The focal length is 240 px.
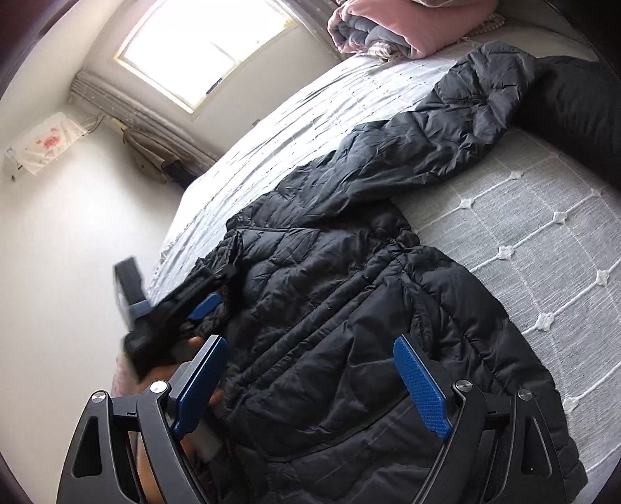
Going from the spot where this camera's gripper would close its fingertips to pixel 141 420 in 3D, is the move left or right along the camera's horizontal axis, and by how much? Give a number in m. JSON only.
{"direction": "left", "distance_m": 0.053}

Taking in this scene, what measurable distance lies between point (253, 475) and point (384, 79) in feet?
2.840

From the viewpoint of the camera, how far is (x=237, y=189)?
0.722 meters

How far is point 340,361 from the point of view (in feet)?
0.602

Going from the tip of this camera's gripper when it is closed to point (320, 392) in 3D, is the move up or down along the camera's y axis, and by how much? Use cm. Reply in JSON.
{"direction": "down", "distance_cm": 6.1}

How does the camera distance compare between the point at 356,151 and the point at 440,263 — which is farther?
the point at 356,151

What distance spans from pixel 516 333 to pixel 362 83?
2.530ft

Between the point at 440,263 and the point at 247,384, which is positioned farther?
the point at 247,384

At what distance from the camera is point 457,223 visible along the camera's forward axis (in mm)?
212

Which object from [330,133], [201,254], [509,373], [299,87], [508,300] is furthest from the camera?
[299,87]

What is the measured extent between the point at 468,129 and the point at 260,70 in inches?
89.34

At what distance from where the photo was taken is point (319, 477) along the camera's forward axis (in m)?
0.141

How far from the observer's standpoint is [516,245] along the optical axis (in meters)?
0.162

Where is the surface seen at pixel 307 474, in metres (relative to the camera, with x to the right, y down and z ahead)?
(-0.005, 0.167, 0.150)

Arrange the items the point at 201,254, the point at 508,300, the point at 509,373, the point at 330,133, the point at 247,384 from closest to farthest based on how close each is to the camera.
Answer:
the point at 509,373 → the point at 508,300 → the point at 247,384 → the point at 330,133 → the point at 201,254

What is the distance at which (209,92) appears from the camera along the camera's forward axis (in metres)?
1.692

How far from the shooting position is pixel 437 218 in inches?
9.03

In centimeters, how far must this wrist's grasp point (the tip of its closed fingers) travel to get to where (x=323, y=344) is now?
7.3

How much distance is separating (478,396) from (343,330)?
13.9 cm

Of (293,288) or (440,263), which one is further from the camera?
(293,288)

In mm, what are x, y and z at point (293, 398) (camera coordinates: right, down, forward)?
(-17, 109, 190)

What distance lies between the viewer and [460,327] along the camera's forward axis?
0.479 ft

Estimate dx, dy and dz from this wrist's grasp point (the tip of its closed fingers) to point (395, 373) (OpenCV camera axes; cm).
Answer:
(5.6, 3.3, 2.2)

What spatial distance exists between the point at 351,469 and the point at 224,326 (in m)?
0.274

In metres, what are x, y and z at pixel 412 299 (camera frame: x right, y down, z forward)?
(0.074, 0.019, 0.169)

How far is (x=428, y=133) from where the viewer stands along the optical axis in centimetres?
26.8

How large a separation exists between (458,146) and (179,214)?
150.0cm
